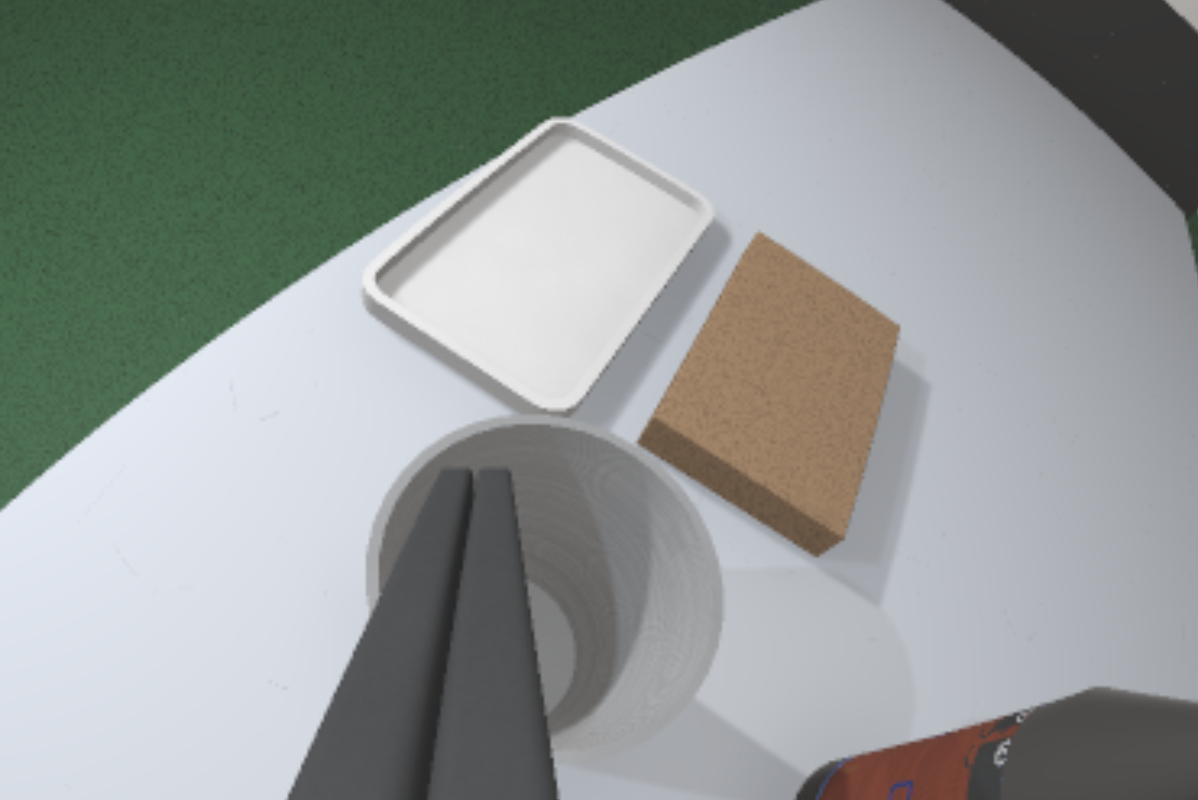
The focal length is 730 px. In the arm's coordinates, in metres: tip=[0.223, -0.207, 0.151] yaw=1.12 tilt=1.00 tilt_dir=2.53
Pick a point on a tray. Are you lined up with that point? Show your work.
Tray: pixel (539, 267)
Spot straight below the gripper: (414, 672)
Offset right in the image ≈ 0.043 m
Offset up in the image ≈ 0.189 m
Image right, in the arm's axes = (cos(yaw), sin(yaw)) = (cos(1.12), sin(1.12)) = (0.436, 0.900)
Image up, in the arm's axes = (-sin(yaw), cos(yaw)) = (-0.900, 0.436)
Move = offset right * image right + offset up * image up = 0.043 * (0.436, 0.900) + 0.189 * (-0.900, 0.436) = (-0.151, 0.121) m
Goal = tip + move = (0.223, -0.207) + (-0.151, 0.121) = (0.072, -0.086) m
Length of the move = sqrt((-0.151)^2 + 0.121^2) = 0.193 m
Lined up (within 0.02 m)? 0.193 >= 0.02, so no
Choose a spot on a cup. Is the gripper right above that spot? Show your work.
Cup: pixel (587, 571)
Spot straight below the gripper: (414, 672)
Offset right in the image ≈ 0.053 m
Offset up in the image ≈ 0.033 m
Image right, in the arm's axes = (cos(yaw), sin(yaw)) = (cos(1.12), sin(1.12)) = (0.436, 0.900)
Image up, in the arm's axes = (-sin(yaw), cos(yaw)) = (-0.900, 0.436)
Move = offset right * image right + offset up * image up = 0.053 * (0.436, 0.900) + 0.033 * (-0.900, 0.436) = (-0.007, 0.062) m
Goal = tip + move = (0.223, -0.207) + (-0.007, 0.062) = (0.216, -0.145) m
Length of the move = sqrt((-0.007)^2 + 0.062^2) = 0.062 m
Lined up (within 0.02 m)? 0.062 >= 0.02, so no
